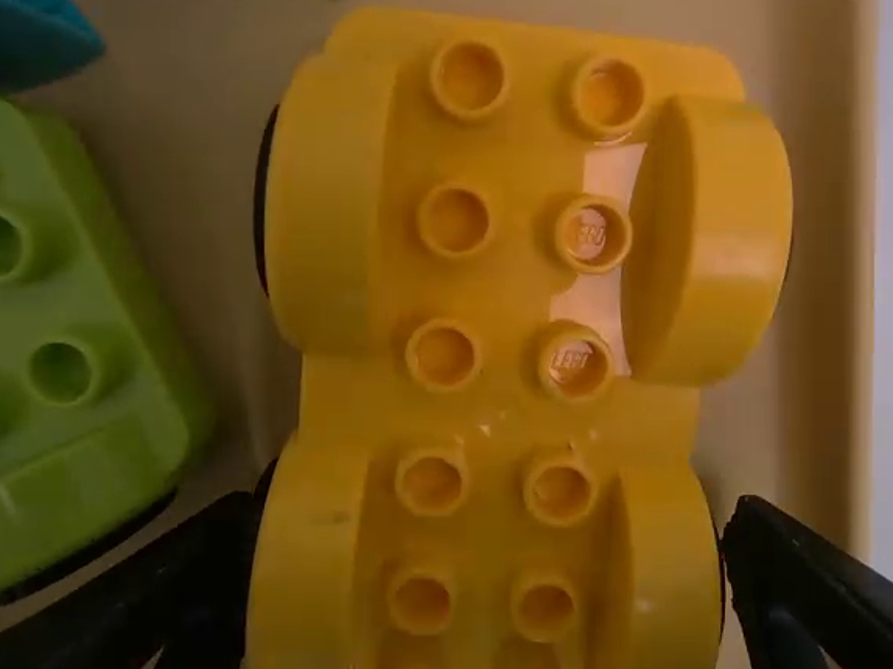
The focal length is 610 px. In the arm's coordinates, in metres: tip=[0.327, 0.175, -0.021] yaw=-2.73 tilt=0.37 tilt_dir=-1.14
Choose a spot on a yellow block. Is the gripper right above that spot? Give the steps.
Yellow block: pixel (529, 224)
Going straight down, the gripper lands at: (492, 529)
Gap right in the image ≈ 0.004 m
Gap up in the image ≈ 0.046 m
Image right, in the arm's axes = (cos(yaw), sin(yaw)) = (cos(-2.73), sin(-2.73)) = (-0.916, -0.400)
Image up, in the arm's axes = (-sin(yaw), cos(yaw)) = (0.400, -0.916)
Move = gap right × image right + gap up × image up = 0.004 × (-0.916, -0.400) + 0.046 × (0.400, -0.916) = (0.015, -0.044) m
Goal = tip + move = (0.327, 0.175) + (0.015, -0.044) = (0.342, 0.131) m
Length of the move = √(0.015² + (-0.044)²) = 0.046 m
Lined up (within 0.02 m)? 0.046 ≥ 0.02, so no
